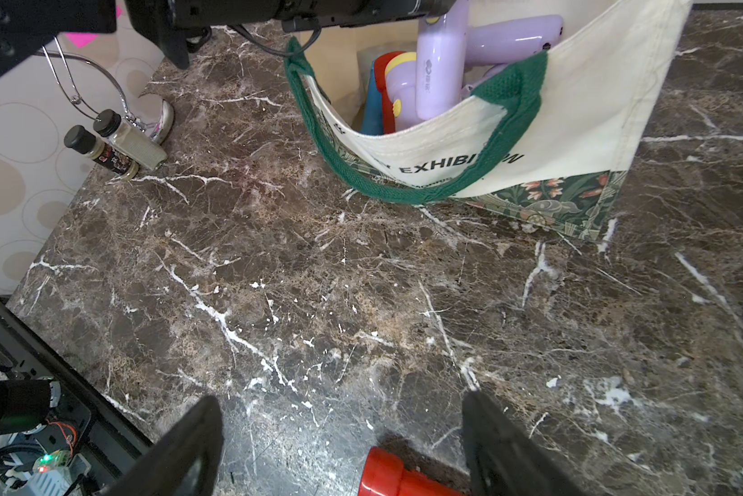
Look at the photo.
Would a 4.2 cm forward shift leave the gripper's fingertips beyond the green handle at pixel (x=512, y=89)? No
Relative to the bag at pixel (x=530, y=150), how far left/right, up/down and forward/back is the green handle at pixel (x=512, y=89), using the camera's directions? 5.2 cm left, 1.0 cm up and 6.8 cm back
